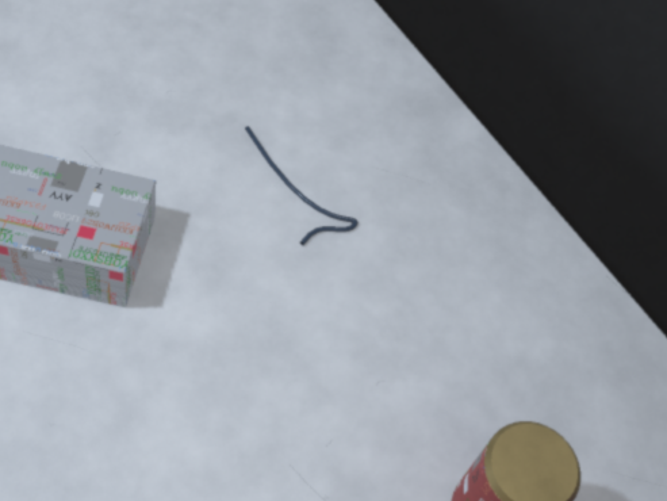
The can at (516, 486) and the box at (41, 221) sit about 17.2 inches from each other.
The spot at pixel (149, 169) lies at roughly 39.2 inches from the camera.
The z-distance from the camera to the spot at pixel (15, 172) is 35.4 inches.
The distance between the lens and the spot at pixel (196, 427) is 34.2 inches.
The distance from the camera to the spot at pixel (107, 194) exceeds that to the can at (516, 486) by 5.3 inches.
